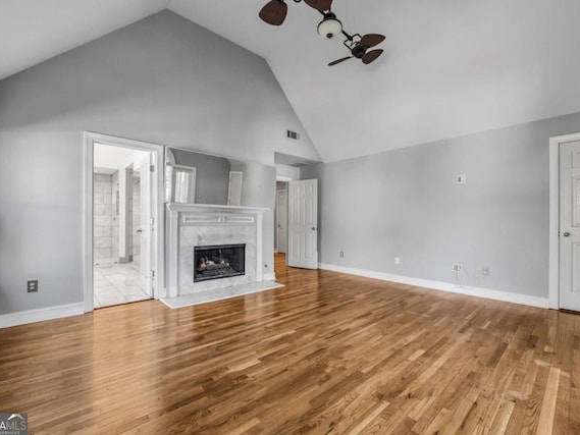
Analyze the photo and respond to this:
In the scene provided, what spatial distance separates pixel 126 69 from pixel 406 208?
4.91 meters

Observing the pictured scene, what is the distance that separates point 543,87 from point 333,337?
4.08 m

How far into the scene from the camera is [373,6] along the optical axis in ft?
11.2

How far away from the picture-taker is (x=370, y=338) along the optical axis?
265cm

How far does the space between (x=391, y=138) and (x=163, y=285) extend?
463 cm

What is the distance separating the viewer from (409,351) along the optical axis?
240 cm

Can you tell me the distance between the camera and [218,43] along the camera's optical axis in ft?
14.7

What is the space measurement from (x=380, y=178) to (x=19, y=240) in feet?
17.9

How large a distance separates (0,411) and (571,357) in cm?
419

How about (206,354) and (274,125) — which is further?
(274,125)

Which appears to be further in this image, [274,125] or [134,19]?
[274,125]

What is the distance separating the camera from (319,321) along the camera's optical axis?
3.08m

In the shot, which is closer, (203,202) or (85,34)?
(85,34)

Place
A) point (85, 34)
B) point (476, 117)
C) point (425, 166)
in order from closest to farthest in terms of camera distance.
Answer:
point (85, 34), point (476, 117), point (425, 166)

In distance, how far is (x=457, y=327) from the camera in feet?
9.81

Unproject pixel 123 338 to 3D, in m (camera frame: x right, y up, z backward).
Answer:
(-1.60, -1.17, -2.60)

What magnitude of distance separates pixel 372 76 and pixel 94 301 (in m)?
5.28

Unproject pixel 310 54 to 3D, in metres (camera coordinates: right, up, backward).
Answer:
(0.34, 2.73, -4.54)

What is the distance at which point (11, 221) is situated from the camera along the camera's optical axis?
2.85m

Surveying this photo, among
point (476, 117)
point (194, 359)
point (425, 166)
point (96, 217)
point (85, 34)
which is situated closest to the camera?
point (194, 359)

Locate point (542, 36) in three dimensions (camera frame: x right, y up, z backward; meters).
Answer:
(2.86, 2.05, -3.08)

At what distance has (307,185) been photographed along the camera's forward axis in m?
6.55

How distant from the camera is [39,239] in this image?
2981 mm
